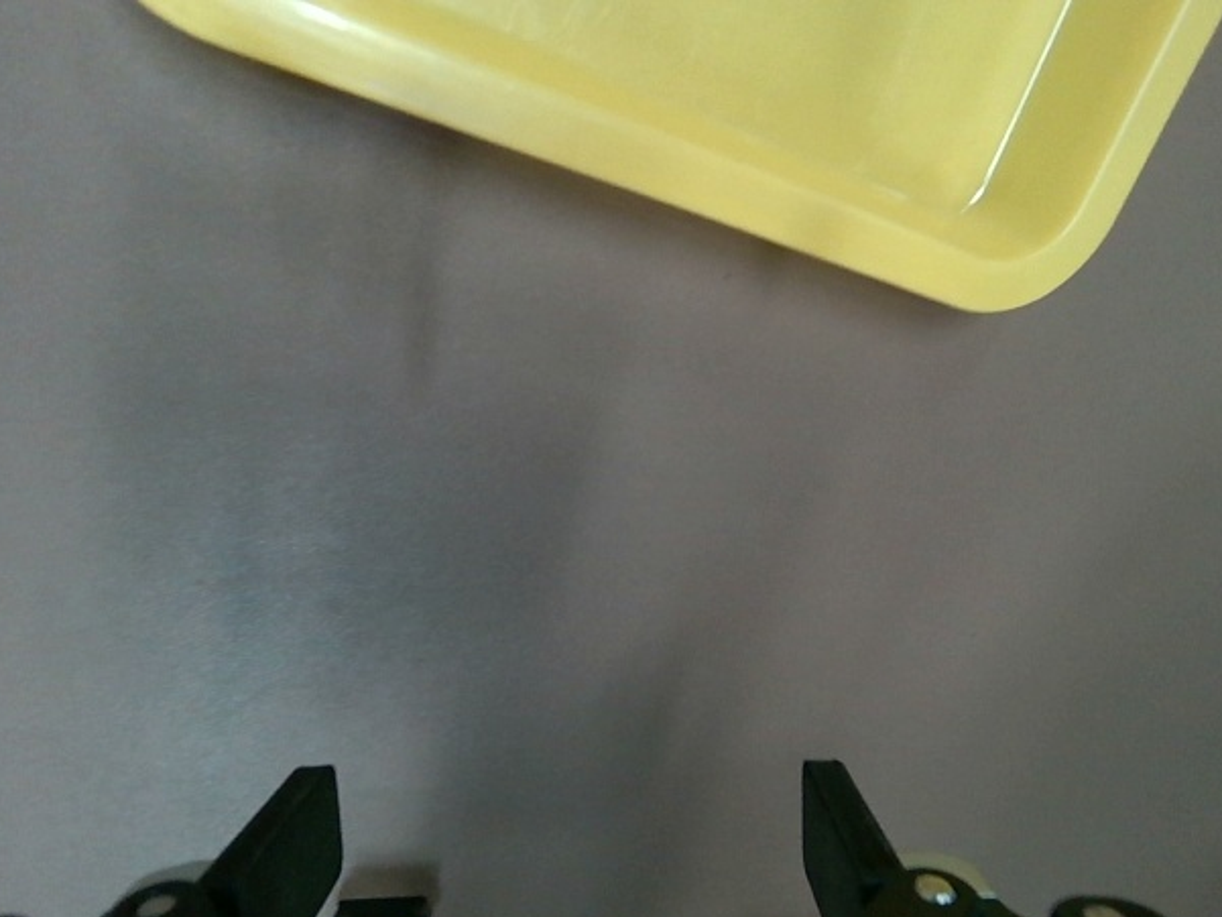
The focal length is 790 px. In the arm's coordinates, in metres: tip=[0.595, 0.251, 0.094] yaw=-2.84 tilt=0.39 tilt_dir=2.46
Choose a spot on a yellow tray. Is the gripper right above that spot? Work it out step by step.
Yellow tray: pixel (781, 102)
Where the gripper would land: (516, 552)
Error right in the image ~ 0.079 m
Error up in the image ~ 0.128 m
Image right, in the arm's axes = (cos(yaw), sin(yaw)) = (cos(-2.84), sin(-2.84)) = (-0.955, -0.297)
Image up, in the arm's axes = (-sin(yaw), cos(yaw)) = (0.297, -0.955)
Move = error right * image right + error up * image up = 0.079 * (-0.955, -0.297) + 0.128 * (0.297, -0.955) = (-0.037, -0.146) m
Target = tip + move = (0.595, 0.251) + (-0.037, -0.146) = (0.558, 0.105) m
Distance to move = sqrt((-0.037)**2 + (-0.146)**2) = 0.151 m
Lined up (within 0.02 m)? 0.151 >= 0.02, so no
